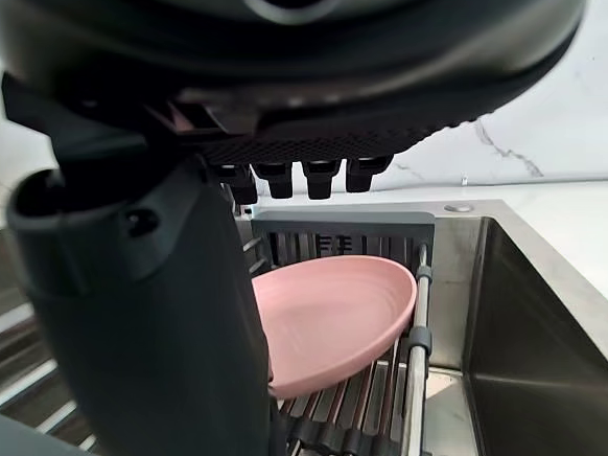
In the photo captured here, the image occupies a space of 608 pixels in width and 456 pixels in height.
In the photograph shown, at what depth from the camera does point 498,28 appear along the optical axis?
0.044 m

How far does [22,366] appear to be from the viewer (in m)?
0.200

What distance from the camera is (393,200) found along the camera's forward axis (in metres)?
0.430

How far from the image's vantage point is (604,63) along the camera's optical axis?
355mm

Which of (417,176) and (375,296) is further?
(417,176)

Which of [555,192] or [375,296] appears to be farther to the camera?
[555,192]

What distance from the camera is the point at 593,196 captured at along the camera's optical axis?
0.358m

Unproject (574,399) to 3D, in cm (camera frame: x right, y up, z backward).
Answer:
(12.5, -7.9, -13.9)

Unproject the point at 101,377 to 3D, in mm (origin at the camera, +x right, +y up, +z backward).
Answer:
(-33, -24, -51)

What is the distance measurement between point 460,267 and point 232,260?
0.312m

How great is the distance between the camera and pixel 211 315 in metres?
0.057

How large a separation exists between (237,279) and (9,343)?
237 millimetres

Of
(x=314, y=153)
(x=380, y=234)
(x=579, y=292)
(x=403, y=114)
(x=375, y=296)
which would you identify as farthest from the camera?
(x=380, y=234)

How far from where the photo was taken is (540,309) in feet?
0.618

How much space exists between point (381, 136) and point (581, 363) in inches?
6.14

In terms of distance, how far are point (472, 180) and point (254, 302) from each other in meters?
0.443

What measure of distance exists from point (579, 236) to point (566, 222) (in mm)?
40

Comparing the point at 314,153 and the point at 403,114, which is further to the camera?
the point at 314,153

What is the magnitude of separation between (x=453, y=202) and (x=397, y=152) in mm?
322

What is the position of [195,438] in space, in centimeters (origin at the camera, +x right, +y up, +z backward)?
(-2.1, -4.1, -5.9)

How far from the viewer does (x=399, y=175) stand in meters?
0.464

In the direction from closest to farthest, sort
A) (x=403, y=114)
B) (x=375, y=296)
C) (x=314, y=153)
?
(x=403, y=114)
(x=314, y=153)
(x=375, y=296)

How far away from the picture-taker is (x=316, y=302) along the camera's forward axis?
288 mm
